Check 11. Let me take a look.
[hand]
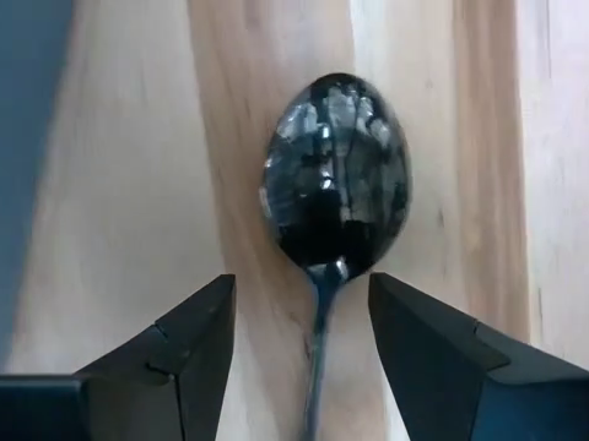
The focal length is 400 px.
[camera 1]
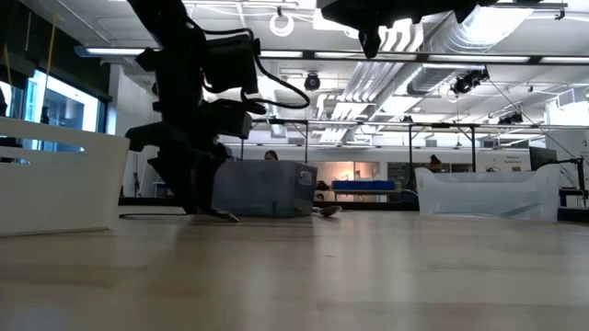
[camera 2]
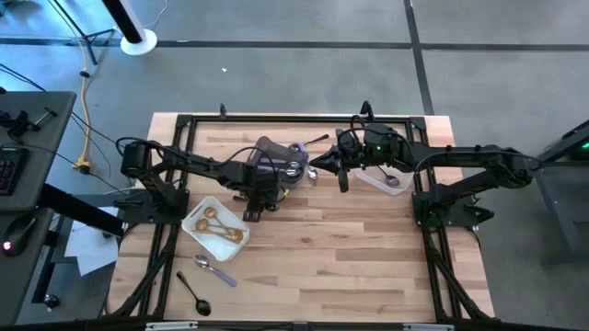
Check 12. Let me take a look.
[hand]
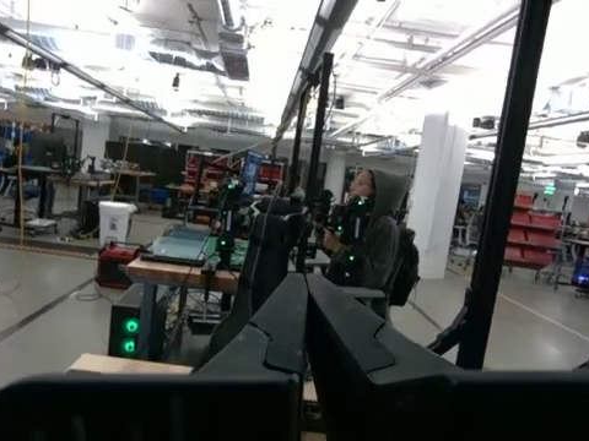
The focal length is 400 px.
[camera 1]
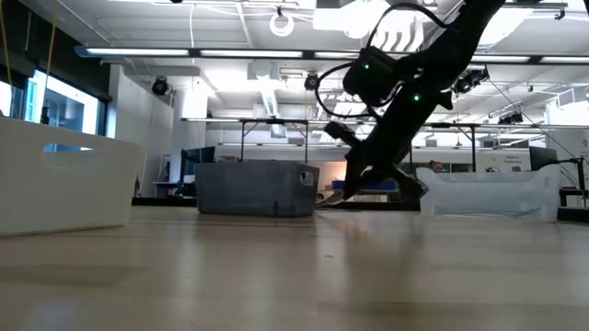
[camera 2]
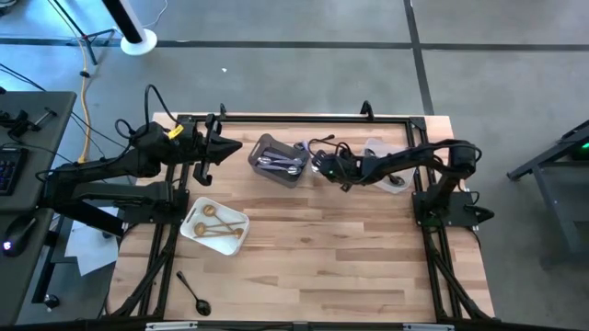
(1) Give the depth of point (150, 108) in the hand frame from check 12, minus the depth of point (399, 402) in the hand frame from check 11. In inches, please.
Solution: 203.1
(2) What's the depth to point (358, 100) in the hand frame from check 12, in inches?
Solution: 212.2
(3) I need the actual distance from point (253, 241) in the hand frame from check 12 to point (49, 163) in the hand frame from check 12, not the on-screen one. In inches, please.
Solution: 223.8
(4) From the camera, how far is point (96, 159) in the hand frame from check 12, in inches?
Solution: 208.9
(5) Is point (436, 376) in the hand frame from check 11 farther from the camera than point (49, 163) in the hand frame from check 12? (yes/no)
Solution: no
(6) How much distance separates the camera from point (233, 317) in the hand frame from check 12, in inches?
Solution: 19.2
